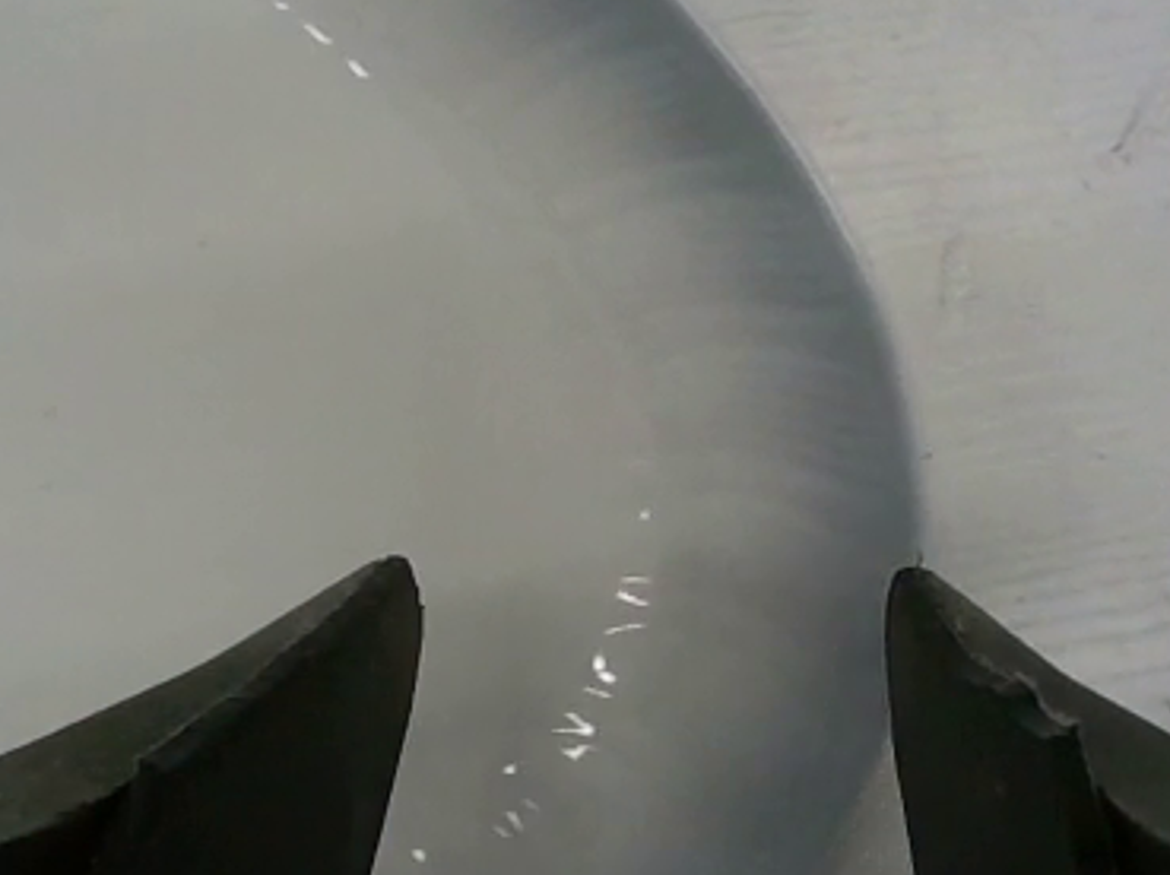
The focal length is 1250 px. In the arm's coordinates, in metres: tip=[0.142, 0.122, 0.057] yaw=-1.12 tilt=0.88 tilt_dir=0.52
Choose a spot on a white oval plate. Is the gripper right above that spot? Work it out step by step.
White oval plate: at (220, 204)
Going straight down, the gripper lands at: (687, 570)
Gap right in the picture ≈ -0.075 m
Gap up in the picture ≈ 0.058 m
Picture right, in the arm's axes = (cos(yaw), sin(yaw)) = (cos(-1.12), sin(-1.12)) = (0.436, -0.900)
Picture up, in the arm's axes = (-sin(yaw), cos(yaw)) = (0.900, 0.436)
Move = gap right × picture right + gap up × picture up = -0.075 × (0.436, -0.900) + 0.058 × (0.900, 0.436) = (0.020, 0.093) m
Goal = tip + move = (0.142, 0.122) + (0.020, 0.093) = (0.162, 0.215) m
Distance to move = √(0.020² + 0.093²) = 0.095 m
Lined up (within 0.02 m)? 0.095 ≥ 0.02, so no
